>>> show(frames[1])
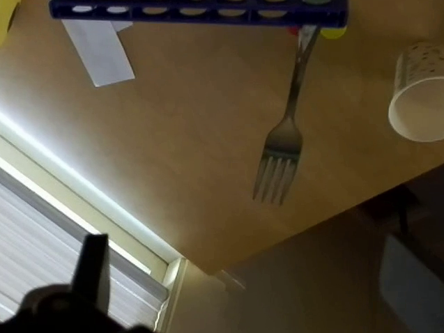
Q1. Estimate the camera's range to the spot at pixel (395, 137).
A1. 0.78 meters

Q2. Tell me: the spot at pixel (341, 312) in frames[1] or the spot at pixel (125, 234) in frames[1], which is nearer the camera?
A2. the spot at pixel (125, 234) in frames[1]

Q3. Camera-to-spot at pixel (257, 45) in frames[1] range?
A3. 0.72 meters

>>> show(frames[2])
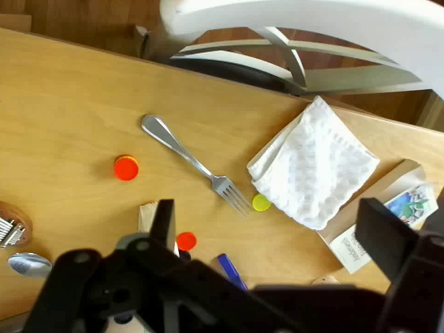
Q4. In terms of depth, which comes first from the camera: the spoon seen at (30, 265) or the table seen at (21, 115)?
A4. the table

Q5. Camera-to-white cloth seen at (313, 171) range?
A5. 0.51 meters

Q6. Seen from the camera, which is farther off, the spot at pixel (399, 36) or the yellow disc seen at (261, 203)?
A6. the yellow disc seen at (261, 203)

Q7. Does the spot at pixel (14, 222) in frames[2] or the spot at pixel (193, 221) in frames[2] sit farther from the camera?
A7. the spot at pixel (193, 221) in frames[2]

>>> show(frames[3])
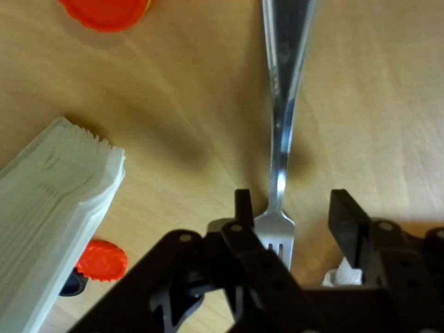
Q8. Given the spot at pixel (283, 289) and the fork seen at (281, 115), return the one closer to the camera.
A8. the spot at pixel (283, 289)

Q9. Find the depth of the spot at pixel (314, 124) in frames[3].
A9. 0.16 meters

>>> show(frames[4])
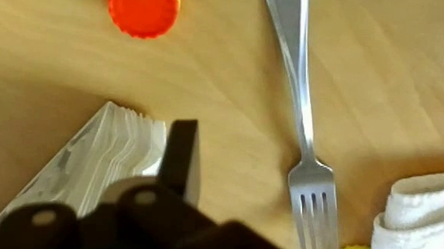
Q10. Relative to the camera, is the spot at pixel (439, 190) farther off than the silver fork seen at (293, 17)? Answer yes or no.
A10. yes

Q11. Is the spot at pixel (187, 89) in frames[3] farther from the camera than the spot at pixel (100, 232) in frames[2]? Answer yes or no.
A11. no

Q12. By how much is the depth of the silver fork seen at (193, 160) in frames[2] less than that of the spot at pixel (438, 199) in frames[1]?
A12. 0.89 meters

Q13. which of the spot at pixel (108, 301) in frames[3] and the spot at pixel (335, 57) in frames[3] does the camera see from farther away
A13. the spot at pixel (335, 57) in frames[3]

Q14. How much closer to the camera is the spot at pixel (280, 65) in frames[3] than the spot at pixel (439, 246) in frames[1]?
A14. 1.34 meters

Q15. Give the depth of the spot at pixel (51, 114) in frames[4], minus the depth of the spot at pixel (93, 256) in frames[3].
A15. 0.11 meters

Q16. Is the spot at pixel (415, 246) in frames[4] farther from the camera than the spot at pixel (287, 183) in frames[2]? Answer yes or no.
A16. no

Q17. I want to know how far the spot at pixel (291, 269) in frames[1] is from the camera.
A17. 1.29 meters

